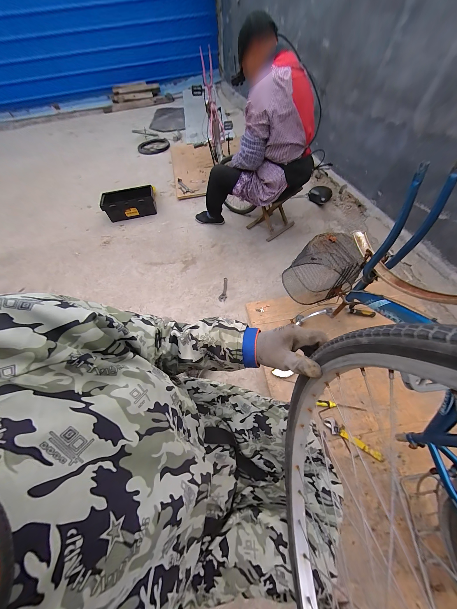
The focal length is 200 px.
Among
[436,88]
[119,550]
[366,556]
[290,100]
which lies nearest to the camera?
[119,550]

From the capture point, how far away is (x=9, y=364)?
0.16m

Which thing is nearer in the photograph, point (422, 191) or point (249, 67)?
point (249, 67)

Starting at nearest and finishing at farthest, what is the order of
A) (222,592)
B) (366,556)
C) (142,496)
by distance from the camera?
(142,496), (222,592), (366,556)

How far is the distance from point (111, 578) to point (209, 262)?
138.6 centimetres

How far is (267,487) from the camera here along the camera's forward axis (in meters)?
0.50

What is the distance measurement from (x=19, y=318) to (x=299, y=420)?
431 mm

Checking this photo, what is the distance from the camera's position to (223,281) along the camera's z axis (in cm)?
133.9

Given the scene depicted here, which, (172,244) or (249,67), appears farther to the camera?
(172,244)

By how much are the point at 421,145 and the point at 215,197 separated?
4.296ft

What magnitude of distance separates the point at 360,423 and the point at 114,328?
3.512 feet

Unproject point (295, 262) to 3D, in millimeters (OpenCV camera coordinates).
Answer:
(348, -217, 1041)

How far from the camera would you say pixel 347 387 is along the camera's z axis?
965 mm

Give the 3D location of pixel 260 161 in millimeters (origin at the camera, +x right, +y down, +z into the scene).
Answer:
(181, -816, 1139)

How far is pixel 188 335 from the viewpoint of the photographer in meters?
0.39

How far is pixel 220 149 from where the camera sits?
1995mm

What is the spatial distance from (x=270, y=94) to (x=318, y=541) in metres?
1.50

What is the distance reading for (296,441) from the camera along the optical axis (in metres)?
0.39

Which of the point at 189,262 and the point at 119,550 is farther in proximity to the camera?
the point at 189,262

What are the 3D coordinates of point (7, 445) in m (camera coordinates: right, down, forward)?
(-0.144, 0.092, 0.130)

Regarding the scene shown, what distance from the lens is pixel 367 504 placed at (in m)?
0.73

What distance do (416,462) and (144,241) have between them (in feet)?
6.55

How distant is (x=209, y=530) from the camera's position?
37.8cm
